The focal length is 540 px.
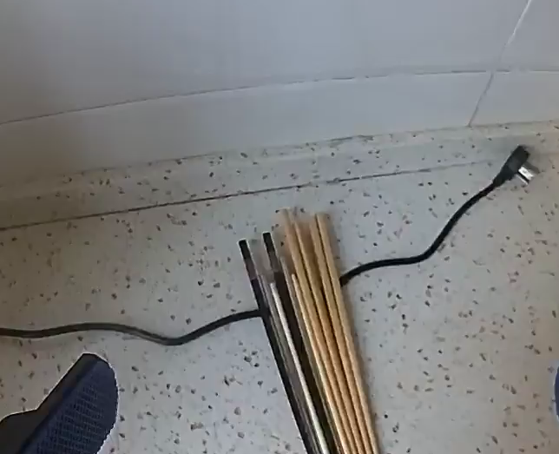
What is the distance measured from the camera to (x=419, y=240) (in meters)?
0.505

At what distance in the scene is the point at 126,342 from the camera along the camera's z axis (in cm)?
44.4

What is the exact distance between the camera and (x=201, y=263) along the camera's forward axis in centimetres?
48.5

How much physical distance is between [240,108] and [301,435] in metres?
0.266

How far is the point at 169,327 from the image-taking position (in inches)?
17.91

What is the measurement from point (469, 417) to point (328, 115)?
28.6 centimetres

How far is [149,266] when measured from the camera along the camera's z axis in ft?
1.573

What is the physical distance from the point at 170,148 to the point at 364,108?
168 millimetres

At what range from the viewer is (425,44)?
0.392 metres

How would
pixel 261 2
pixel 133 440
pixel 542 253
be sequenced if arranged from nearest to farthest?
pixel 261 2, pixel 133 440, pixel 542 253

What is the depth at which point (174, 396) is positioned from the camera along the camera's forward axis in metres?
0.424

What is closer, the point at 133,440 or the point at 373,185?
the point at 133,440

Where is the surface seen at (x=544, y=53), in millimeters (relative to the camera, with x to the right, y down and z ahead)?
(242, -162, 430)

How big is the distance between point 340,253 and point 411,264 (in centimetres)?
6.8

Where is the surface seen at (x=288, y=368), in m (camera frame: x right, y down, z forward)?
(0.006, 0.118, 0.437)

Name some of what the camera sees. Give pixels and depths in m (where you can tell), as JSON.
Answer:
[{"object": "chopsticks", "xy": [318, 355], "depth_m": 0.438}, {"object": "black cord", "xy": [96, 327]}]

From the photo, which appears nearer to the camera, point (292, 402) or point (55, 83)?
point (55, 83)

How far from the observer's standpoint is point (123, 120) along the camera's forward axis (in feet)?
1.289
